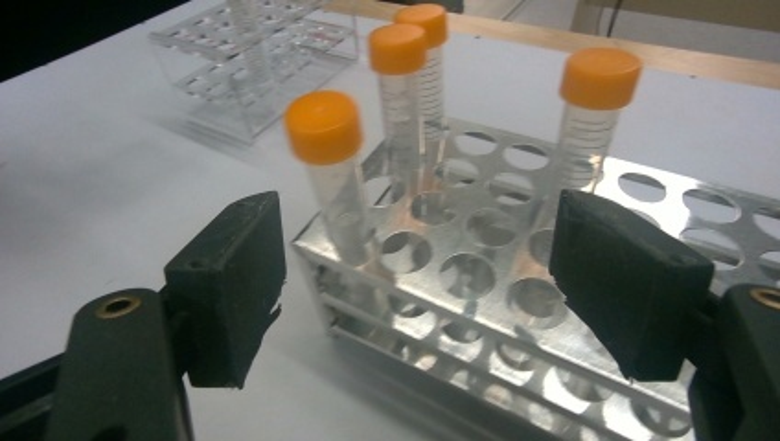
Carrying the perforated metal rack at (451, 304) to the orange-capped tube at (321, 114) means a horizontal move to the left in the frame.
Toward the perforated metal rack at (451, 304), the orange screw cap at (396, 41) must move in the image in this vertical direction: down.
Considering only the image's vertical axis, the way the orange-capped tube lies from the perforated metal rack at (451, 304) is up.
